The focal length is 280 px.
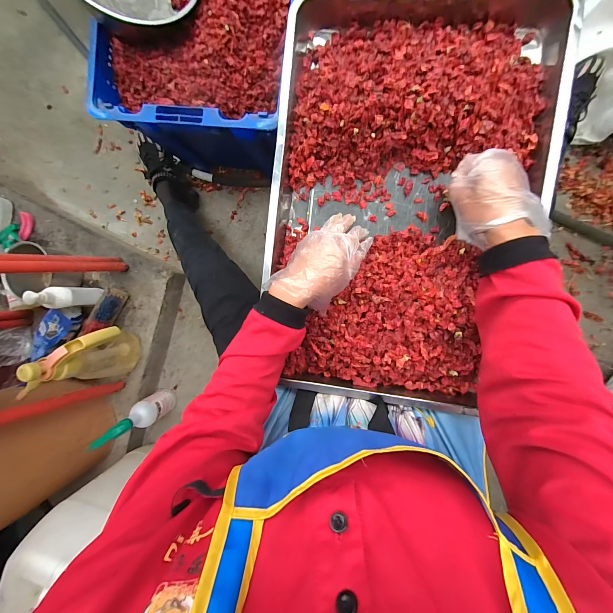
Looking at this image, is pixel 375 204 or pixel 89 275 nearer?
pixel 375 204

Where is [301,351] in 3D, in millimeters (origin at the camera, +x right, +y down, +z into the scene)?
(-8, 73, 453)

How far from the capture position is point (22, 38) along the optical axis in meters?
1.004

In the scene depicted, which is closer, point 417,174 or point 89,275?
point 417,174

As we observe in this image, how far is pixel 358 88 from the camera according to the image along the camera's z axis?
402 millimetres

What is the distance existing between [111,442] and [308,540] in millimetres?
865

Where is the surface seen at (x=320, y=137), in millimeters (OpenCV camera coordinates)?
(22, -256, 426)

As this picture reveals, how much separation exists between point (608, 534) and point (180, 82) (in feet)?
2.781

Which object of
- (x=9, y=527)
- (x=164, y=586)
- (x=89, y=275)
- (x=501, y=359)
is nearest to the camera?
(x=164, y=586)

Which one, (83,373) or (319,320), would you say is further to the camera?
(83,373)

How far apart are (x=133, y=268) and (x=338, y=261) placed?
2.300 feet

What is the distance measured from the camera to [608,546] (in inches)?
7.11

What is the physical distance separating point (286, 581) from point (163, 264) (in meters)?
0.790

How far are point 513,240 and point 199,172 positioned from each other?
0.833m

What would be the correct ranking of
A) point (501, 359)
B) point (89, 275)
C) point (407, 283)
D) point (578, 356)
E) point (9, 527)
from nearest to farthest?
point (578, 356)
point (501, 359)
point (407, 283)
point (9, 527)
point (89, 275)

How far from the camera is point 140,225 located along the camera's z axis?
89.9 centimetres

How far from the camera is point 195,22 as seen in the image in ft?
1.805

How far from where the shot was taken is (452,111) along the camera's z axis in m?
0.382

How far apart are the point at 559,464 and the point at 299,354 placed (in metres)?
0.317

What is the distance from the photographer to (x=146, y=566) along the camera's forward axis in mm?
189

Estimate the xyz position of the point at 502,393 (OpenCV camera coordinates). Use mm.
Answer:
(224, 100, 321)

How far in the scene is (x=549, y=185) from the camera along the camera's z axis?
383 millimetres

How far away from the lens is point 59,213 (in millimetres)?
847
